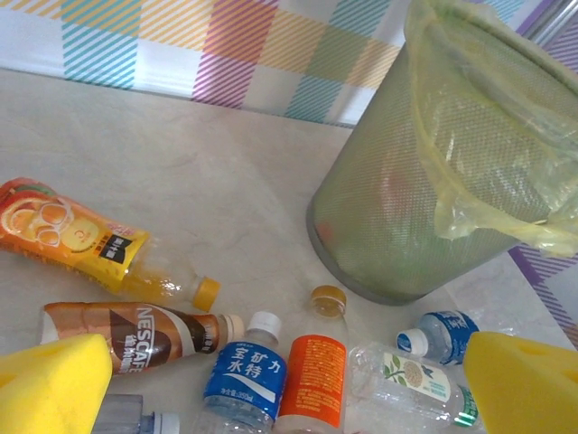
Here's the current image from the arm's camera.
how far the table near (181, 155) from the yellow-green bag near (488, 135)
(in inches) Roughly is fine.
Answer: 14in
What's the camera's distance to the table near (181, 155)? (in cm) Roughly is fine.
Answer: 48cm
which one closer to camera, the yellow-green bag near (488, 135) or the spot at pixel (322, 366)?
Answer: the yellow-green bag near (488, 135)
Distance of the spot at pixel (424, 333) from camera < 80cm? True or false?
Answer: true
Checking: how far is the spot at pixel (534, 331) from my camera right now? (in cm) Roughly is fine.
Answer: 56cm
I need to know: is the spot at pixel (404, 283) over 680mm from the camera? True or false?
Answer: false
